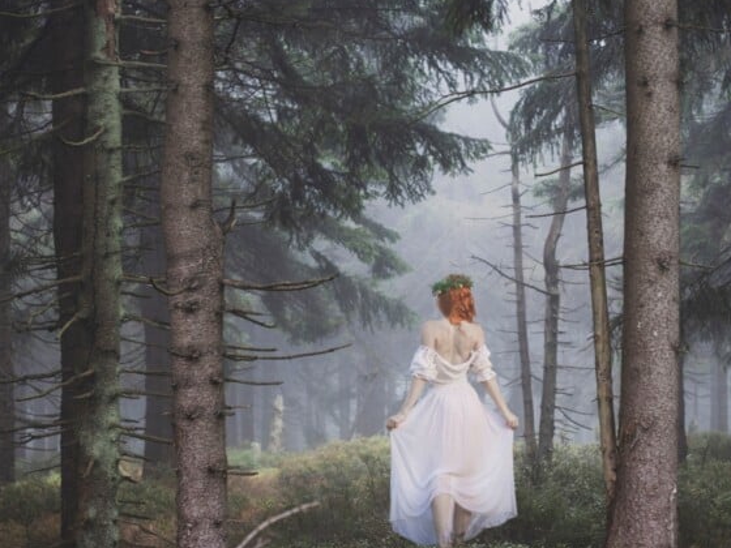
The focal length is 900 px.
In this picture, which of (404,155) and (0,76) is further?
(404,155)

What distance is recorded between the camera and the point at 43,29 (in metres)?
9.51

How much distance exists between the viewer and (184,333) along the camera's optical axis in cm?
551

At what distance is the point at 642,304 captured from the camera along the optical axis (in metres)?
5.84

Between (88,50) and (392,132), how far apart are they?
225 inches

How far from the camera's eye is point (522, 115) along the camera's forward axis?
1584 centimetres

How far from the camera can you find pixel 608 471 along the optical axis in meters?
6.13

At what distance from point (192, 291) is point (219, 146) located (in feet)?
41.4

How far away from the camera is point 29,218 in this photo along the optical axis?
98.9 ft

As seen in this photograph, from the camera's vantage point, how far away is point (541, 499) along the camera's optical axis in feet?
35.7

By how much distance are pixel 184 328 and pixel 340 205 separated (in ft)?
25.4

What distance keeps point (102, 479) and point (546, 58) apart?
12.7m

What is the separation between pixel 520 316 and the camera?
18701 mm

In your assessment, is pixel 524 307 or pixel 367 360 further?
pixel 367 360

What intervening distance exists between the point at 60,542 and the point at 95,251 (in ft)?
8.78

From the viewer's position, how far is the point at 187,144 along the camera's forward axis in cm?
560

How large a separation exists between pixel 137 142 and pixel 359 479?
30.0ft

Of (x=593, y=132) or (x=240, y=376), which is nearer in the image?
(x=593, y=132)

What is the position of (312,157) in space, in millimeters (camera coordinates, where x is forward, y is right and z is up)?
(13194, -769, 1708)

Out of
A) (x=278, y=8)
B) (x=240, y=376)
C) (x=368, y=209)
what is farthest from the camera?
(x=368, y=209)

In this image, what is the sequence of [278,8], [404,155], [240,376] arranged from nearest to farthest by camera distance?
[278,8] < [404,155] < [240,376]

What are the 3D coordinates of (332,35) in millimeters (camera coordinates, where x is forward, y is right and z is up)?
(13477, -496, 3568)

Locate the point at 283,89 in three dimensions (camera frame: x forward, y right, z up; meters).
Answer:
(12.72, -1.15, 2.60)
